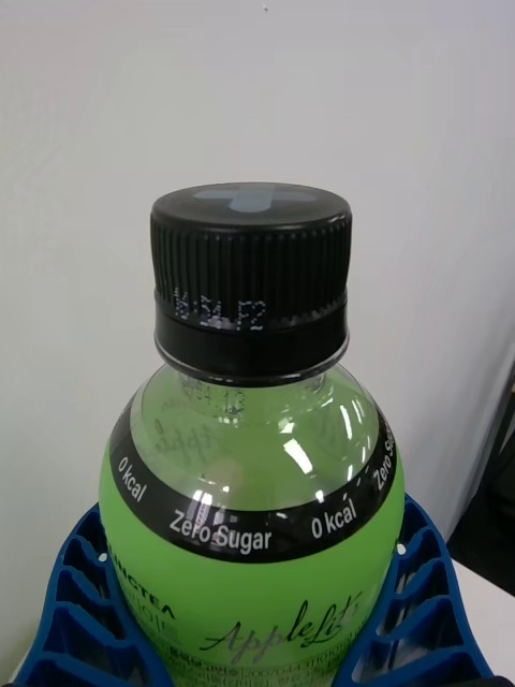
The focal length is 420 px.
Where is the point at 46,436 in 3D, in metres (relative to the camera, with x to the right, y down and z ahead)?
(-0.099, 0.043, 0.198)

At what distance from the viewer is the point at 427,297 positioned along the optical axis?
465 mm

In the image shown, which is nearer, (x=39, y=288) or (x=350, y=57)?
(x=39, y=288)

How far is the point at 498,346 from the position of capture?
2.428ft

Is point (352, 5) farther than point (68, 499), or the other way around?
point (352, 5)

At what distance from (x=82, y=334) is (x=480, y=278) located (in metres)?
0.540

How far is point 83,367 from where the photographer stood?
0.661 feet

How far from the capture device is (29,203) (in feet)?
0.561

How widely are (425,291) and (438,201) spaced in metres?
0.094

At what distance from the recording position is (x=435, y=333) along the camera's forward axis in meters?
0.513

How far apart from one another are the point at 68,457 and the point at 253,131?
197 mm

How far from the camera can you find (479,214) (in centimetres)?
49.3

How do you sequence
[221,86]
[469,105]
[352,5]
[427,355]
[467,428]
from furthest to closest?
[467,428] > [427,355] > [469,105] > [352,5] > [221,86]

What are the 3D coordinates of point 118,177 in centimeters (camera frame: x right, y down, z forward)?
(-6.1, -7.5, 18.7)

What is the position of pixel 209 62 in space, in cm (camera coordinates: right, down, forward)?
(-2.2, -13.5, 20.0)

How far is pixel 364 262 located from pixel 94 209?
0.760 feet

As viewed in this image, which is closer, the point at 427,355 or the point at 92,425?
the point at 92,425

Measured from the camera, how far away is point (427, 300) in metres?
0.467

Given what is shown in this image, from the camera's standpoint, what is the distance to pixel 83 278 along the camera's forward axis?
190 millimetres

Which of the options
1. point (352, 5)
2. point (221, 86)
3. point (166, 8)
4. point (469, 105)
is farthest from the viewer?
point (469, 105)

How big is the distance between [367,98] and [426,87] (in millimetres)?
86

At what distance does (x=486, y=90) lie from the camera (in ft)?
1.351

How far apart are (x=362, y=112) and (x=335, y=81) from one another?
1.44 inches
